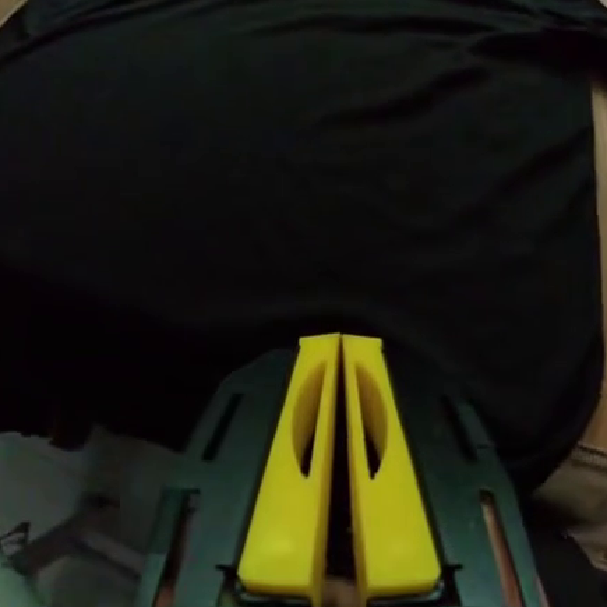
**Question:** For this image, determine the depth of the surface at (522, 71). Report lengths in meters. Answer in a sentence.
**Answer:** The surface at (522, 71) has a depth from the camera of 0.251 m.

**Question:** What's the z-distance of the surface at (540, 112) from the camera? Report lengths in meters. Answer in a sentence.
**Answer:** The range from the camera to the surface at (540, 112) is 0.235 m.

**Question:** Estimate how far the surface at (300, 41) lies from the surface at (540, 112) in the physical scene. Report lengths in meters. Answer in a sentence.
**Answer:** Taking depth into account, the surface at (540, 112) and the surface at (300, 41) are 0.182 m apart.

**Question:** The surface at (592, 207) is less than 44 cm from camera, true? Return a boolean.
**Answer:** true

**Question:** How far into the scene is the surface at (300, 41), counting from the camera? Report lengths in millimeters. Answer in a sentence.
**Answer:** The surface at (300, 41) sits 255 mm from the camera.

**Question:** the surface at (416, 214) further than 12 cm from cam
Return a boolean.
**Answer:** true

